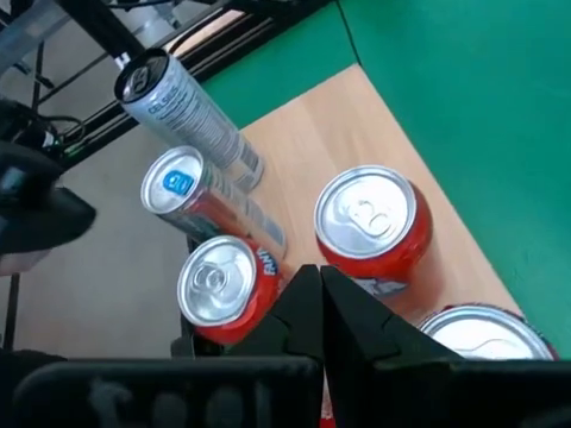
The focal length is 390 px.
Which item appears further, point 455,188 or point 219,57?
point 219,57

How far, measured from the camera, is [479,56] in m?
0.418

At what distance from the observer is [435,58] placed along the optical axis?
443mm

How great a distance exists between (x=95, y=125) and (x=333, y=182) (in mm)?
570

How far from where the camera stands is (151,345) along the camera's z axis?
1.377 metres

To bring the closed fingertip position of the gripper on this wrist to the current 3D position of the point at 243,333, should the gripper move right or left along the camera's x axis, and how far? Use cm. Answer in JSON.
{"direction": "left", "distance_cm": 3.3}

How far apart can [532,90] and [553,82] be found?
0.019 meters

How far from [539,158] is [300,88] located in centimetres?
29.7

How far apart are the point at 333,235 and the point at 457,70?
0.319 meters

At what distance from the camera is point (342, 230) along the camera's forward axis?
0.670 feet

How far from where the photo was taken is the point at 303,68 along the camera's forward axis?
0.537 m

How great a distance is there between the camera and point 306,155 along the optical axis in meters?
0.401

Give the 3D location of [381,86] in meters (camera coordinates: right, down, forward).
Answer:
(0.113, -0.152, 0.460)

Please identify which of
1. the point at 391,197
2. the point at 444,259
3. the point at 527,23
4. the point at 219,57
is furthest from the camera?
the point at 219,57

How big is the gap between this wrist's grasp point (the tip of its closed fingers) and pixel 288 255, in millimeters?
247

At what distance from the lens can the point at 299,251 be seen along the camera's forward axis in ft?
1.157

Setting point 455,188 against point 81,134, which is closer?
point 455,188

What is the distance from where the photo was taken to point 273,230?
1.109 ft

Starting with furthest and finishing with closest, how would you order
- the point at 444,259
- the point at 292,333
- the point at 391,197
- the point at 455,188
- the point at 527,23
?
1. the point at 527,23
2. the point at 455,188
3. the point at 444,259
4. the point at 391,197
5. the point at 292,333

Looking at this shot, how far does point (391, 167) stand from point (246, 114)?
0.264 metres

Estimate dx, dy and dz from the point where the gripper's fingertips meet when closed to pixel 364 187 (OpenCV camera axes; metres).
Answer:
(0.034, -0.034, 0.102)

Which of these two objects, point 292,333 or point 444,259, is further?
point 444,259

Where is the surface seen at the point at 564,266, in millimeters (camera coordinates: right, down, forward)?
(213, 41, 296)

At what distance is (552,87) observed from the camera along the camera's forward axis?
0.365 metres

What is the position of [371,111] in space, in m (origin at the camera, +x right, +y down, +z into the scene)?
(0.087, -0.104, 0.392)

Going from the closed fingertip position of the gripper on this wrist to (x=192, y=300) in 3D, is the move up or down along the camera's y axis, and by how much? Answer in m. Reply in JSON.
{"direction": "down", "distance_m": 0.031}

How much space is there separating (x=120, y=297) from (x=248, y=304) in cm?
152.7
